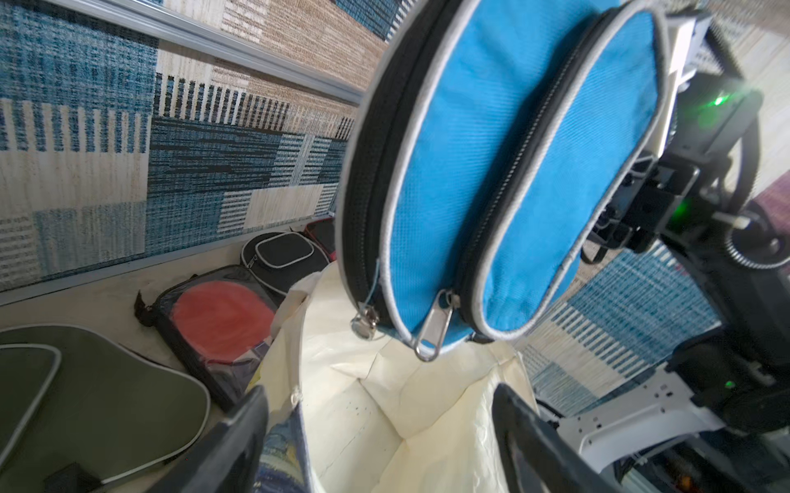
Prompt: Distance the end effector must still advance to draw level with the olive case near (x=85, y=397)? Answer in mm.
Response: Roughly 152 millimetres.

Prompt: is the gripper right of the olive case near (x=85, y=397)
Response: Yes.

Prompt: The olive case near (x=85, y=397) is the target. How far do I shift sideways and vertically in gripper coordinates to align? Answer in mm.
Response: 355 millimetres to the left, 221 millimetres down.

